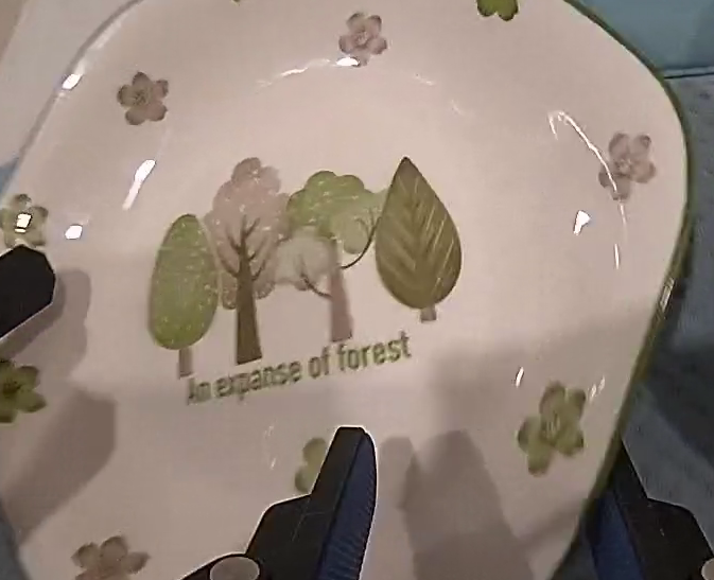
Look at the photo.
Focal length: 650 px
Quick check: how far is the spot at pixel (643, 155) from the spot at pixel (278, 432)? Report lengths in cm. 10.3 cm.
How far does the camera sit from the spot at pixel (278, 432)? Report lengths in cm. 15.4 cm.
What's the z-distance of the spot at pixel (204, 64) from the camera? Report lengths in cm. 18.6 cm.
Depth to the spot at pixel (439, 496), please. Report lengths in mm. 126 mm.
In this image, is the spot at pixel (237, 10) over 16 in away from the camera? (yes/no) No.
